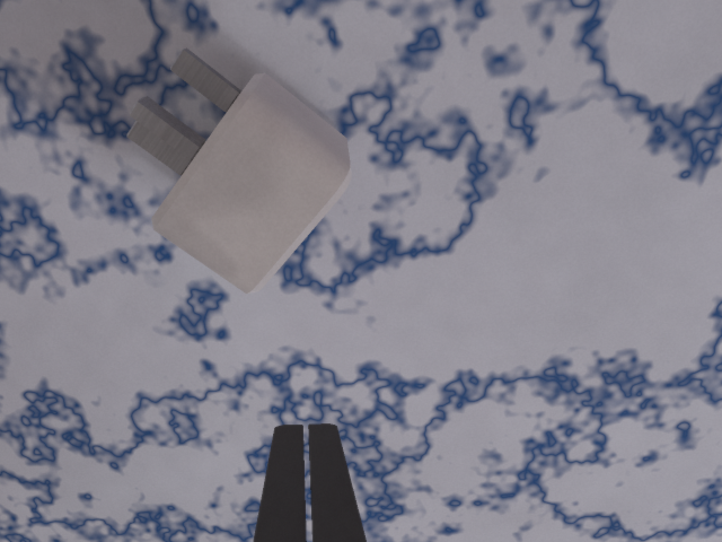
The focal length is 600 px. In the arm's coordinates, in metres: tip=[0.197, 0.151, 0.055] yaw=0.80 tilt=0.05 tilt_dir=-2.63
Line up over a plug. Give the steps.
Plug: at (243, 174)
Spot straight below the gripper: (312, 269)
Gap right in the picture ~ -0.014 m
Gap up in the picture ~ 0.044 m
Picture right, in the arm's axes = (cos(yaw), sin(yaw)) = (cos(0.80), sin(0.80)) = (0.697, 0.717)
Picture up, in the arm's axes = (-sin(yaw), cos(yaw)) = (-0.717, 0.697)
Move = gap right * picture right + gap up * picture up = -0.014 * (0.697, 0.717) + 0.044 * (-0.717, 0.697) = (-0.041, 0.021) m
New position = tip + move = (0.197, 0.151) + (-0.041, 0.021) = (0.156, 0.172) m
Distance to move = sqrt((-0.041)**2 + 0.021**2) = 0.046 m
Already lined up (within 0.02 m)? 0.046 >= 0.02, so no
